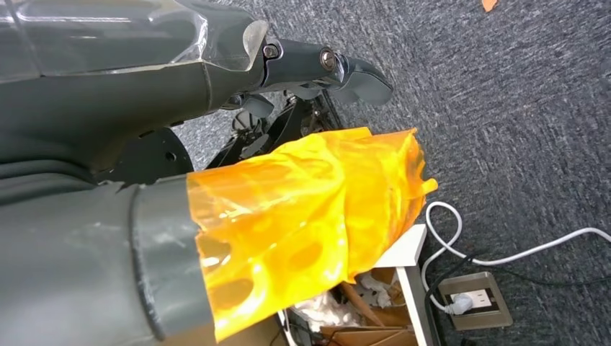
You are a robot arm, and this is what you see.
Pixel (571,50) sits 0.480 meters from the camera.
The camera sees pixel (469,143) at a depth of 0.579 meters.
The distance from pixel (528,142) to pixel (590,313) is 0.334 meters.
